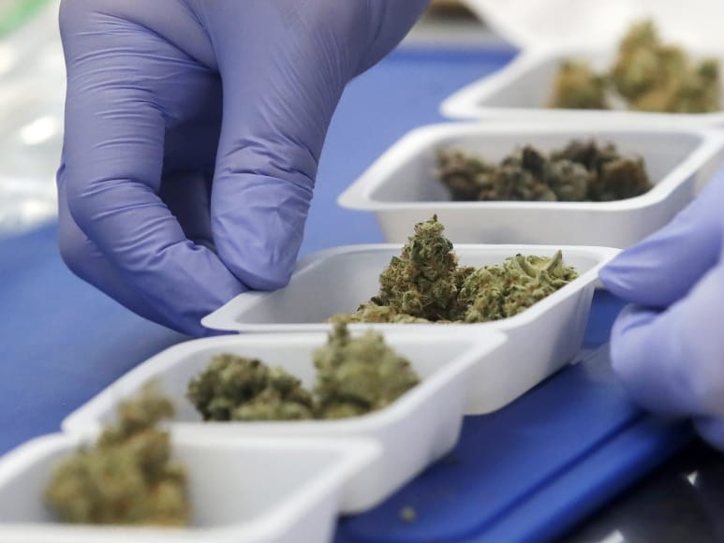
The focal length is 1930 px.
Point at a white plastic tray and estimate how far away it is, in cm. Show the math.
Location: (391, 424)
Endpoints: (73, 413), (463, 405)
Span in pixels = √((463 - 73)² + (413 - 405)²) = 390 px
Real span ≈ 8.0 cm
Distance = focal length · real span / span in pixels = 1930 · 8.0 / 390 = 39.6 cm
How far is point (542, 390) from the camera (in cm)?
44.7
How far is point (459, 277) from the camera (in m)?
0.46
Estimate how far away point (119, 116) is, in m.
0.47
